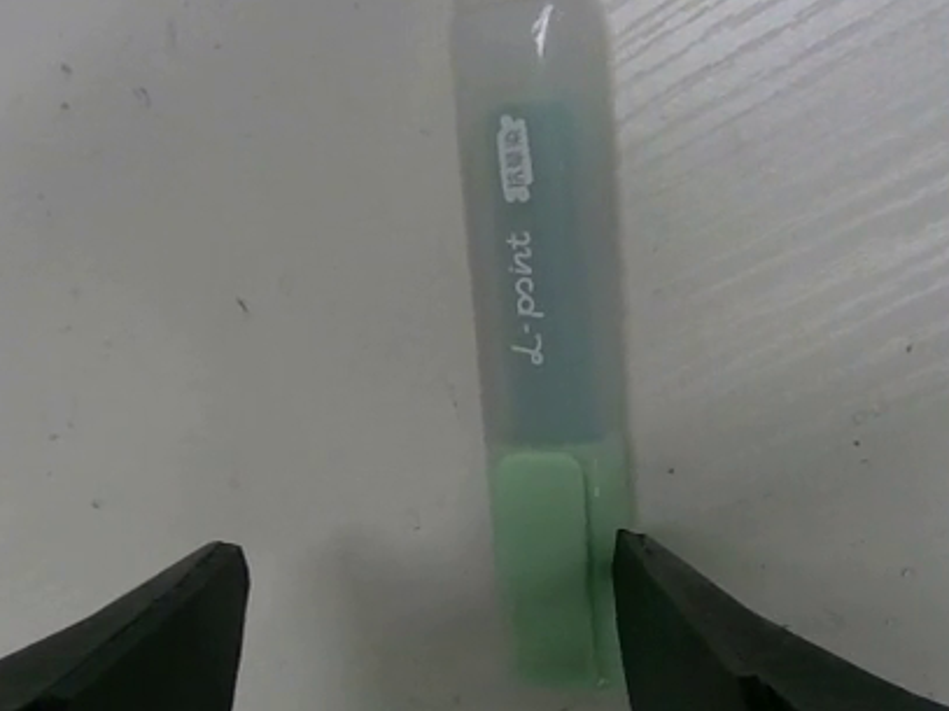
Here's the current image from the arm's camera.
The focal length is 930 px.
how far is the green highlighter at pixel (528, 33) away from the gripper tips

Approx. 8.6 cm.

